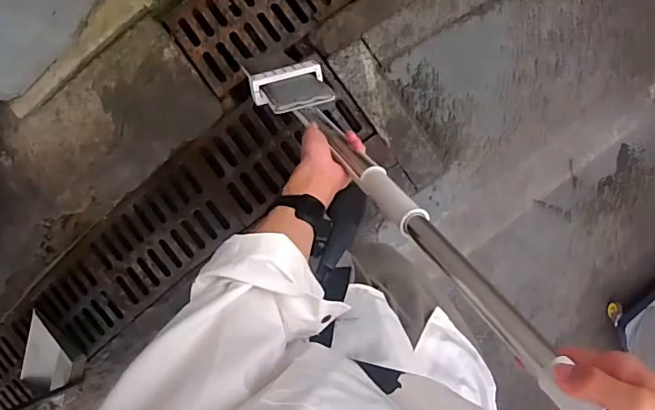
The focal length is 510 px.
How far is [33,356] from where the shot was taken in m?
1.677

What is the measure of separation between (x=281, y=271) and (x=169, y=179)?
1279 millimetres

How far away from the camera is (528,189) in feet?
5.401

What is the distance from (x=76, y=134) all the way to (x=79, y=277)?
50.9 cm

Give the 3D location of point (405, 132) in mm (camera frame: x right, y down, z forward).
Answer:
(243, -231, 1583)

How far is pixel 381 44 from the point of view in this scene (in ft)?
5.073

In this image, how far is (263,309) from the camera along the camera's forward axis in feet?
1.403

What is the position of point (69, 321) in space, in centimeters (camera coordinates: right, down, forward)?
(-97.3, 40.3, 168.1)

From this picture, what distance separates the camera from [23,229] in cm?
160.7

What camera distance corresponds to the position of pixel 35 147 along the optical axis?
1527 mm

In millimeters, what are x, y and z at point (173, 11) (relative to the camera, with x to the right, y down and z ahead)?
(-525, -644, 1562)

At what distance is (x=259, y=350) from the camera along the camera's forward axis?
0.376 m

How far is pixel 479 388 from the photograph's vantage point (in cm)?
56.2

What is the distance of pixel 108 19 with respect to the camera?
135.1cm
